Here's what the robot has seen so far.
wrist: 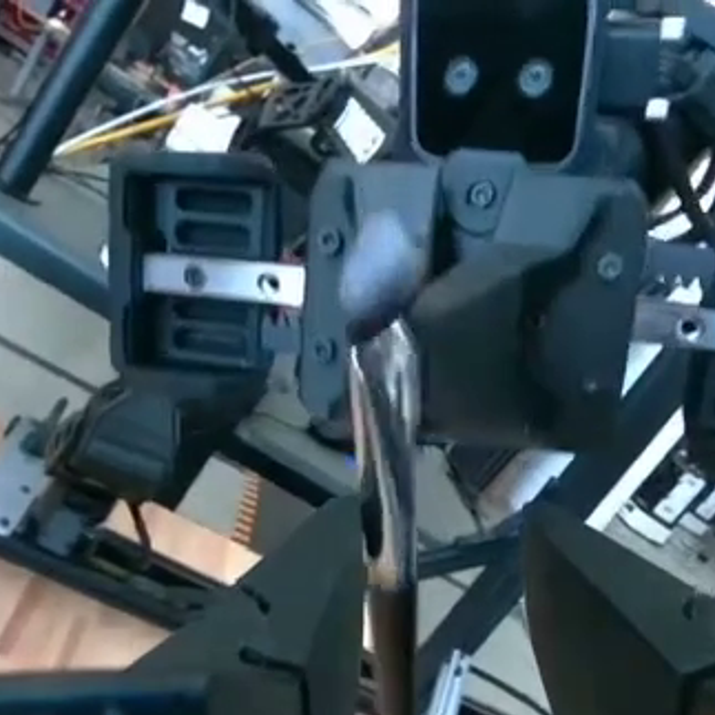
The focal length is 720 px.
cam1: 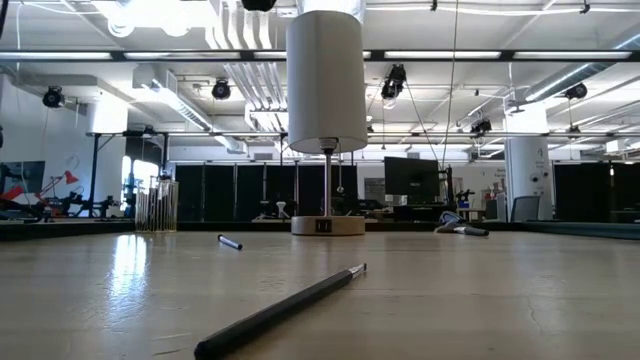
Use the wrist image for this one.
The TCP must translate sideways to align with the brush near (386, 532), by 0.010 meters to the left.
